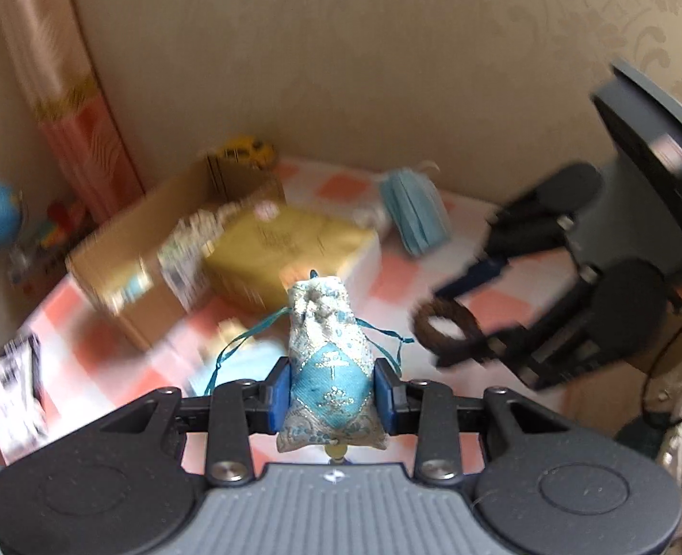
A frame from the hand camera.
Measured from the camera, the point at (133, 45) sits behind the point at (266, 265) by 8.7 inches.
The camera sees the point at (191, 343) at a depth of 12.2 inches.
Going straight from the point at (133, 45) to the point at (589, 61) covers 29.3 inches.
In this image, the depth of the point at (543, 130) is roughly 12.5 inches.
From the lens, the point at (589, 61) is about 9.3 inches away.
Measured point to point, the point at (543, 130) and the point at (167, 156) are 29.2 inches apart.
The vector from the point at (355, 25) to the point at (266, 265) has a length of 11.7 inches.
